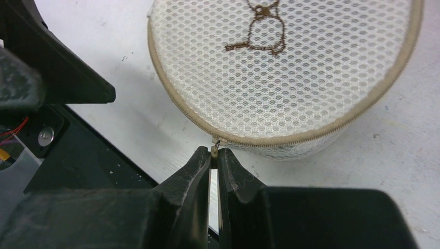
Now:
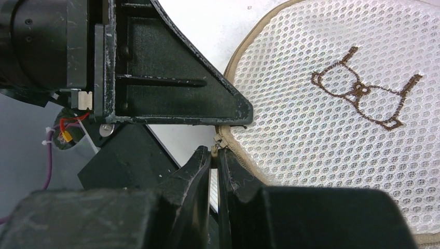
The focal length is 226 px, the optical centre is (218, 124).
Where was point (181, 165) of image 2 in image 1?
[130, 157]
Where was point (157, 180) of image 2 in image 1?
[109, 178]
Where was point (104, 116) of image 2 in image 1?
moved
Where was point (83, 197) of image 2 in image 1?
on the gripper
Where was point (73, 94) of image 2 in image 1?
moved
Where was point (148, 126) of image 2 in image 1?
[90, 125]
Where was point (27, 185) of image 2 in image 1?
out of view
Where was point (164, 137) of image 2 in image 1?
[108, 133]
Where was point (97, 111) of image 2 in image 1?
moved
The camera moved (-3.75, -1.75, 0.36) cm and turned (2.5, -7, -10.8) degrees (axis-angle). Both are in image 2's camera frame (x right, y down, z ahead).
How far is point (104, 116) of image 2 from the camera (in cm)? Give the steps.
In image 1: it moved, so can't triangulate
Depth ≈ 11.4 cm
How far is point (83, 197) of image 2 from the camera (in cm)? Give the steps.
In image 1: it moves with the camera, so can't triangulate
Depth ≈ 3.2 cm
